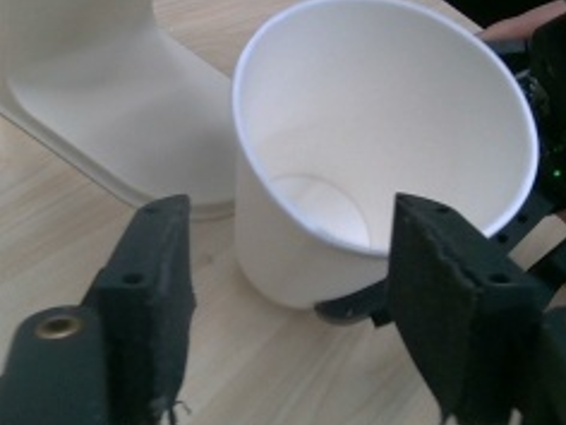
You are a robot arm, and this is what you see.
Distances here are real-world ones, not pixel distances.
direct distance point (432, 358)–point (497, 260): 19 mm.
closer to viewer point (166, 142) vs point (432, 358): Point (432, 358).
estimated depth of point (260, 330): 213 mm.
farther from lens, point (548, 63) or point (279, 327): Point (279, 327).
